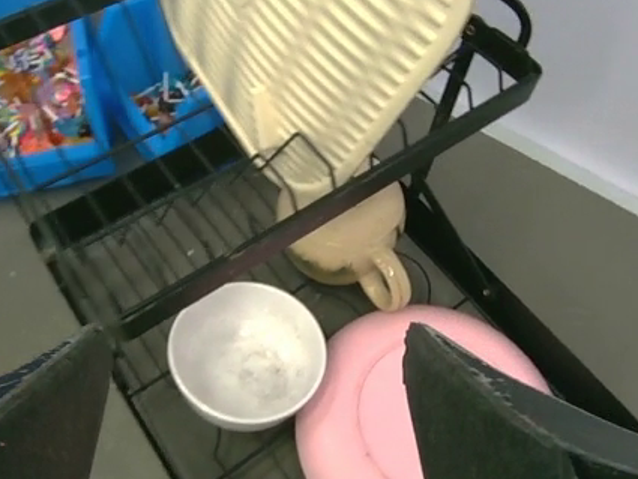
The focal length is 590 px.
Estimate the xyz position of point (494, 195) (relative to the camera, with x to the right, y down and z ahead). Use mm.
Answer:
(169, -42, 585)

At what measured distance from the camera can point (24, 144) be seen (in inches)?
21.28

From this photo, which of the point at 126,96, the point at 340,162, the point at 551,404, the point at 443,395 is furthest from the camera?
the point at 126,96

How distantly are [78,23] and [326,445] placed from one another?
1.368ft

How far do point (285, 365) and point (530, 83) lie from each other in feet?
0.85

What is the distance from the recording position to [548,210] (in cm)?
58.3

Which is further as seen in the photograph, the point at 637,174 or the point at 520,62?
the point at 637,174

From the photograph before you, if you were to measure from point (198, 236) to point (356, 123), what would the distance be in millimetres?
312

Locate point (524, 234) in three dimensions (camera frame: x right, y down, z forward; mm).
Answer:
(191, -4, 565)

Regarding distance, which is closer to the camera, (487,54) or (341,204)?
(341,204)

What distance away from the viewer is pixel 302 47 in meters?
0.26

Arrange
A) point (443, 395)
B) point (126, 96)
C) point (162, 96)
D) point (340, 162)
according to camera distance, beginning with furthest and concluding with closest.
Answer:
point (162, 96) > point (126, 96) > point (340, 162) > point (443, 395)

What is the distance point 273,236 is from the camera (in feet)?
0.87

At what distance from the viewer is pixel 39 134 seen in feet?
1.80

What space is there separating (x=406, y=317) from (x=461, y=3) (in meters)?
0.29

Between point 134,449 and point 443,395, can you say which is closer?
point 443,395

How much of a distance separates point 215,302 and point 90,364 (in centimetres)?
31.8

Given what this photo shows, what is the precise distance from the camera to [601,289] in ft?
1.78

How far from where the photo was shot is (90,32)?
1.717ft

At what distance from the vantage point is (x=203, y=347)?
43.6 centimetres

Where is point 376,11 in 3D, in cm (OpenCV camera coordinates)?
(2.1, -8.5, 22.2)

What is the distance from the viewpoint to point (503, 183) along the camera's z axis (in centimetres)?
59.5

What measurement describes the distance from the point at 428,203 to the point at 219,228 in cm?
19.2
